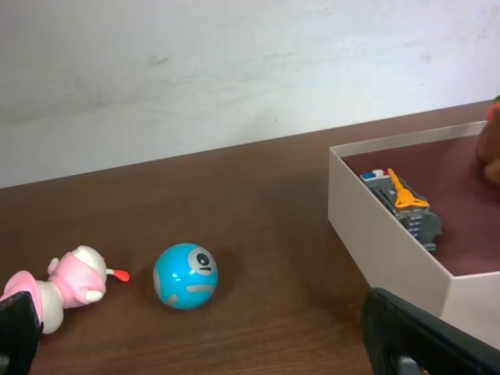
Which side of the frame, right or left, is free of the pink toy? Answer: Right.
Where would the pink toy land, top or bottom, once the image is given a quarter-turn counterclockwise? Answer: Bottom.
